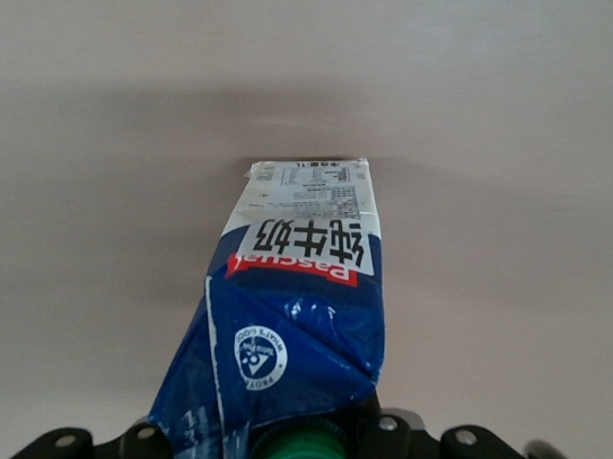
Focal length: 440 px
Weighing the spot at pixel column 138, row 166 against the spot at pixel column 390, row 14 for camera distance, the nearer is the spot at pixel column 390, row 14.
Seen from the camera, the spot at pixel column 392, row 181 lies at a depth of 31.1 cm.
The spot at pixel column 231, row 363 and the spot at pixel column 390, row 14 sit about 24.2 cm from each other.
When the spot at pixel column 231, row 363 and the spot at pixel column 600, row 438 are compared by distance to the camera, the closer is the spot at pixel column 231, row 363.
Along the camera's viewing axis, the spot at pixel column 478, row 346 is 35.6 cm out.
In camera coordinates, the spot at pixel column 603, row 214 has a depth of 31.0 cm.
